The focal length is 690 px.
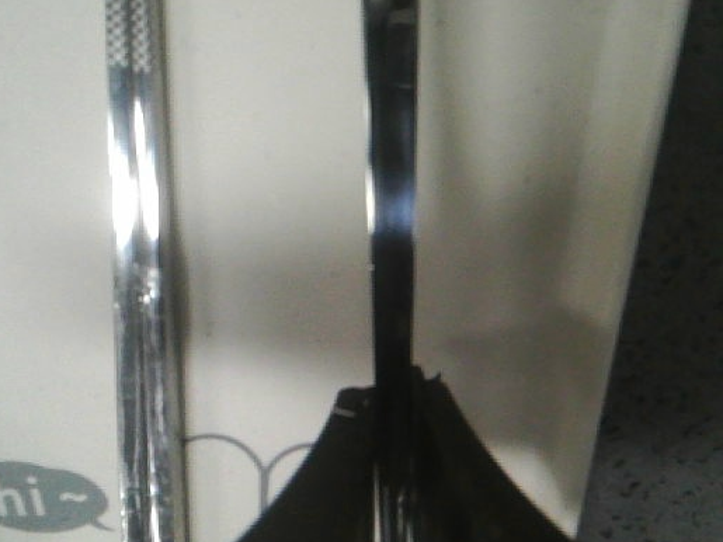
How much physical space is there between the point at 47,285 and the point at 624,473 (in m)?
0.12

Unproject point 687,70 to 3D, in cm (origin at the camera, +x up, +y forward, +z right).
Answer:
(3.4, 11.6, 5.6)

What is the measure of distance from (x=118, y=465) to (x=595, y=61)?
0.12 meters

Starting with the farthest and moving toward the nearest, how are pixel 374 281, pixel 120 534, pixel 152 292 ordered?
pixel 120 534, pixel 152 292, pixel 374 281

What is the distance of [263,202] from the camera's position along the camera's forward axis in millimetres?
130

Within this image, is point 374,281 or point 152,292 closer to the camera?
point 374,281

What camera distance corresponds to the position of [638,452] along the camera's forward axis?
14.1 centimetres

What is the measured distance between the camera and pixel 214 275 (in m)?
0.14

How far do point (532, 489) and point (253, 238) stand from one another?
0.252 ft

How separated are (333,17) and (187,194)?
0.139ft

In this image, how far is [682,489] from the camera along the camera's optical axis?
14.3 cm

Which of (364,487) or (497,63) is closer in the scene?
(364,487)

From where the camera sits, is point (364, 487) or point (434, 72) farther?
point (434, 72)

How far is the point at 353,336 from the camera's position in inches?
5.41

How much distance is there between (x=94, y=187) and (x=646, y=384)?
0.11 meters

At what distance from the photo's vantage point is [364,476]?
8.7cm

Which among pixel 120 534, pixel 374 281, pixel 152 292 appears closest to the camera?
pixel 374 281

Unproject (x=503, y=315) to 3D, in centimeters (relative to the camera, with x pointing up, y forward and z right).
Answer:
(-0.8, 13.2, 2.7)

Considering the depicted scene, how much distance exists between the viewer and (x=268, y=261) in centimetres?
13.4

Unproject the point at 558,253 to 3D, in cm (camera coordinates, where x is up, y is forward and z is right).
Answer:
(0.3, 12.7, 3.6)

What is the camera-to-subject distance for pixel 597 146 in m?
0.12

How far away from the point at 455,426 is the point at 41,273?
0.09 meters

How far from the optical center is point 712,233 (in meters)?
0.12
